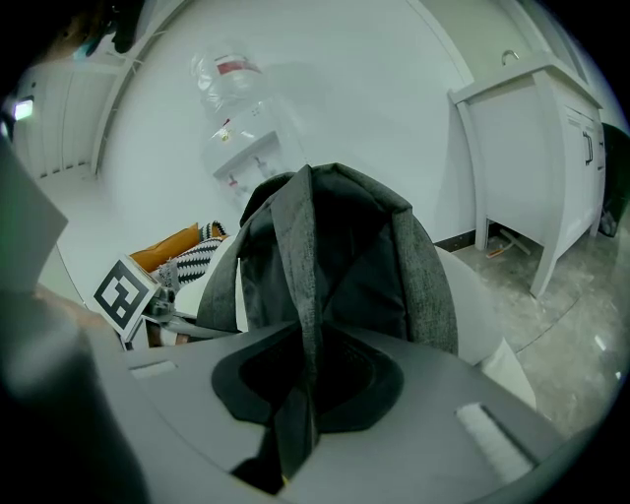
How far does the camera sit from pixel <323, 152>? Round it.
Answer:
58 cm
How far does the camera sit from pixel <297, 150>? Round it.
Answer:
34 cm
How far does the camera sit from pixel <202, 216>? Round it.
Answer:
85 cm
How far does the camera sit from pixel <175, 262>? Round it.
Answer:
51 cm
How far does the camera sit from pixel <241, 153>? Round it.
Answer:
35 cm
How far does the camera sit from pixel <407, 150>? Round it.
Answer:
51 cm
